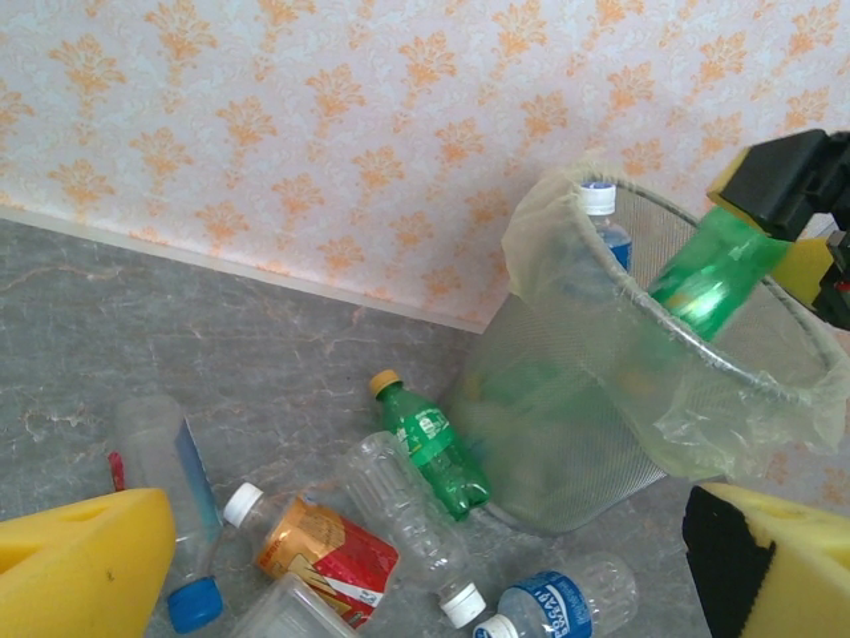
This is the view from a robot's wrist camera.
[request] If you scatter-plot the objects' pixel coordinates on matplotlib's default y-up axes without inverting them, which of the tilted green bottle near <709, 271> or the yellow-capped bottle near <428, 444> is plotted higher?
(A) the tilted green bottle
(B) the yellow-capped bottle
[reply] B
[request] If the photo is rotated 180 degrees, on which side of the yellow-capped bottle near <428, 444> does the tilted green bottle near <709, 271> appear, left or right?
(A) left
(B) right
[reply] A
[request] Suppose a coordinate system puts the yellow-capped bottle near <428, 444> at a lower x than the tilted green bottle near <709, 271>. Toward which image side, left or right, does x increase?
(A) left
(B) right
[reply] B
